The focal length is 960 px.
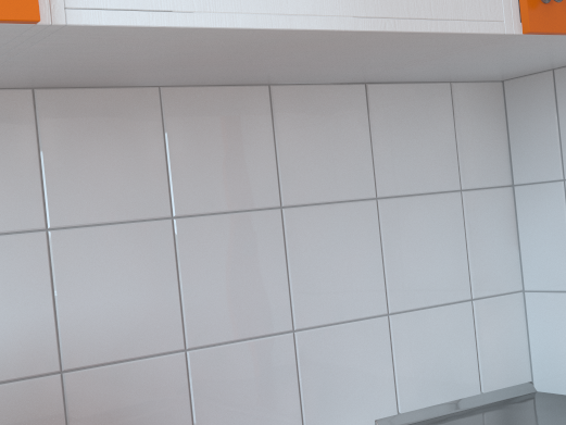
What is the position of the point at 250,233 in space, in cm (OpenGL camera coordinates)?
(-5, -3, -141)

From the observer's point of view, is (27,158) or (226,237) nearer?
(27,158)

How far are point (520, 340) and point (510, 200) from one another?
0.25 meters

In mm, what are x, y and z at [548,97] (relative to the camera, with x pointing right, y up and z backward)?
(442, 192, -1655)

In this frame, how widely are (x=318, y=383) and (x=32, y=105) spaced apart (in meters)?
0.60

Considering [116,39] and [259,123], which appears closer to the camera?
[116,39]

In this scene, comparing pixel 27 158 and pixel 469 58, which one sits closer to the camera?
pixel 27 158

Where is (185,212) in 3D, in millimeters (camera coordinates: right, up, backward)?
(-138, 0, -1352)

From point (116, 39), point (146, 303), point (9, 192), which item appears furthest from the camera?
point (146, 303)

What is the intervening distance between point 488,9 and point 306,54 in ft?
0.75

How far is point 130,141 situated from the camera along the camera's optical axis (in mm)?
1310

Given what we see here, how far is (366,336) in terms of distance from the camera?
153 cm

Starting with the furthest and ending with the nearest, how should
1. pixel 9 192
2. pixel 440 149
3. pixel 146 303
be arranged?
pixel 440 149 > pixel 146 303 > pixel 9 192

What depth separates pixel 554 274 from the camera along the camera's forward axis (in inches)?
65.8

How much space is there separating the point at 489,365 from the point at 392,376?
0.71 ft

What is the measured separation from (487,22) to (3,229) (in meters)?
0.66

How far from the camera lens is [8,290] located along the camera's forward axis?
47.1 inches

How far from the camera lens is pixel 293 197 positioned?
1.46 m

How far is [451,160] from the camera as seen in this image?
5.43 feet

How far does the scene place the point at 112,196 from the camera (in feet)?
4.23

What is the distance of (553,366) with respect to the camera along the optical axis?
169 centimetres

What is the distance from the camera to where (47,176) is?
1237mm

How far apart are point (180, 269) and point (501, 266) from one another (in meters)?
0.64
